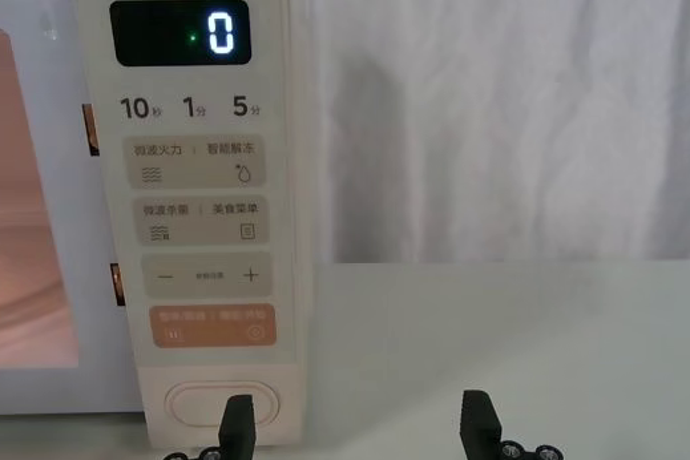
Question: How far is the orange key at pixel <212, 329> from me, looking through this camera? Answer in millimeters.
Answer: ~249mm

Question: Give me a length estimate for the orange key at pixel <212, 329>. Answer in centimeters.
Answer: ~5.9cm

